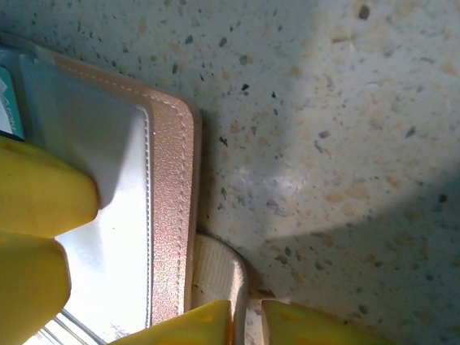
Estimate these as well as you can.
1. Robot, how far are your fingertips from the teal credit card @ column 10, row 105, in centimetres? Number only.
12.2
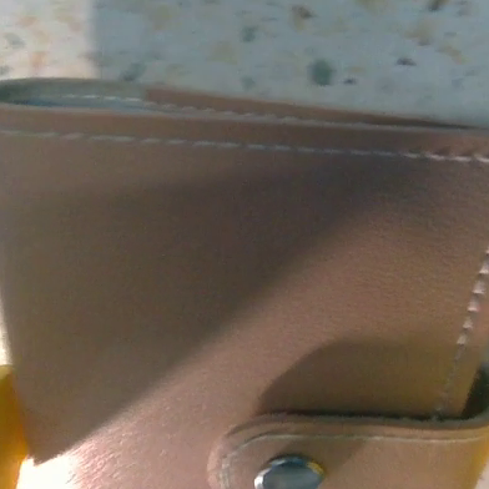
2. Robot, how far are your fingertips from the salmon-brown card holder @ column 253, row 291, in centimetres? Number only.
3.7
